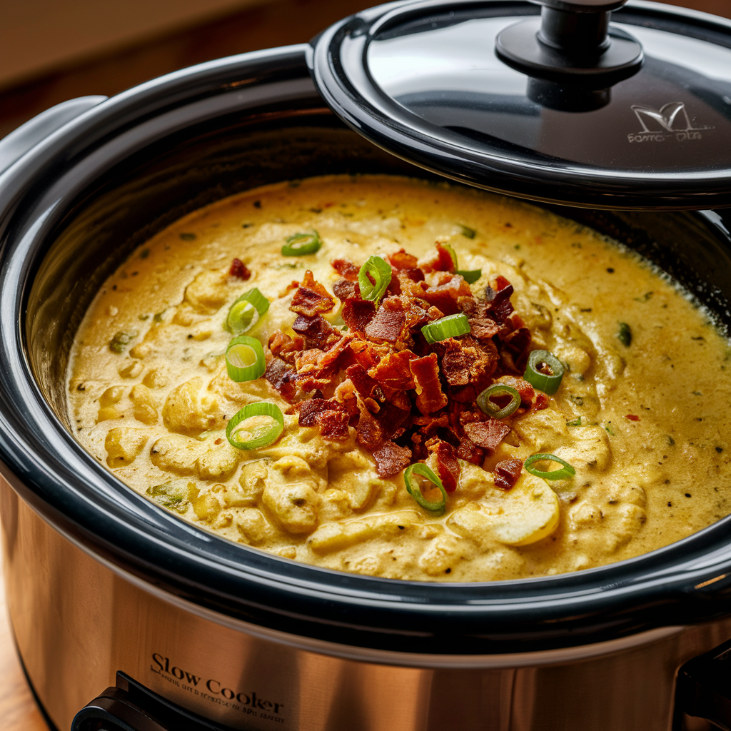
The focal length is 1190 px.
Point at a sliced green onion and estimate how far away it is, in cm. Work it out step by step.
Pixel: (259, 427)
Edges: (228, 439), (281, 413)
Size in pixels = sqrt((281 - 228)**2 + (439 - 413)**2) = 59 px
Actual size ~ 2.0 cm
Depth = focal length * actual size / size in pixels = 1190 * 2.0 / 59 = 40.3 cm
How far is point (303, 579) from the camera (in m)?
0.301
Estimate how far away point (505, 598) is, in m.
0.301
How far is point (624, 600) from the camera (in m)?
0.299
